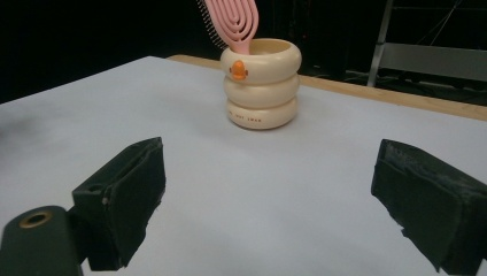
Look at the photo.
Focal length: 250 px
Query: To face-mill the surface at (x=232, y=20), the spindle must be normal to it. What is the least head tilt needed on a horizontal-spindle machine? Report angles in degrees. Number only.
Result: 20
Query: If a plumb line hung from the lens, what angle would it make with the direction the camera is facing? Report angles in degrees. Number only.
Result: 56
